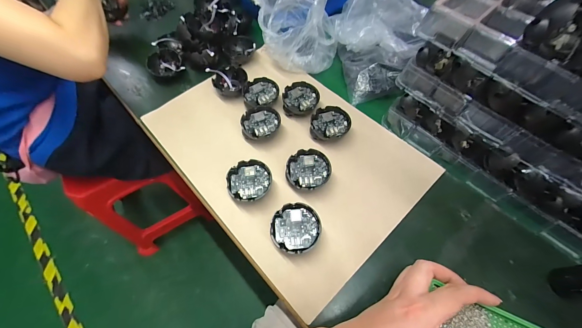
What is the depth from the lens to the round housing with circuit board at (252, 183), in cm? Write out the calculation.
Opposite edges: (226, 179), (272, 179)
Real size across the line of sight ≈ 7.6 cm
Size in the image = 272 - 226 = 46 px
Focal length ≈ 250 px
Distance from the camera = focal length × real size / size in the image = 250 × 7.6 / 46 = 41.3 cm
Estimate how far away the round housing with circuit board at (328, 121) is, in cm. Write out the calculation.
Opposite edges: (310, 123), (351, 123)
Real size across the line of sight ≈ 7.6 cm
Size in the image = 351 - 310 = 41 px
Distance from the camera = focal length × real size / size in the image = 250 × 7.6 / 41 = 46.3 cm
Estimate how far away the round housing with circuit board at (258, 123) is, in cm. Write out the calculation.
Opposite edges: (240, 123), (280, 123)
Real size across the line of sight ≈ 7.6 cm
Size in the image = 280 - 240 = 40 px
Distance from the camera = focal length × real size / size in the image = 250 × 7.6 / 40 = 47.5 cm
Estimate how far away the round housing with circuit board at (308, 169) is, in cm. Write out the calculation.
Opposite edges: (285, 169), (331, 169)
Real size across the line of sight ≈ 7.6 cm
Size in the image = 331 - 285 = 46 px
Distance from the camera = focal length × real size / size in the image = 250 × 7.6 / 46 = 41.3 cm
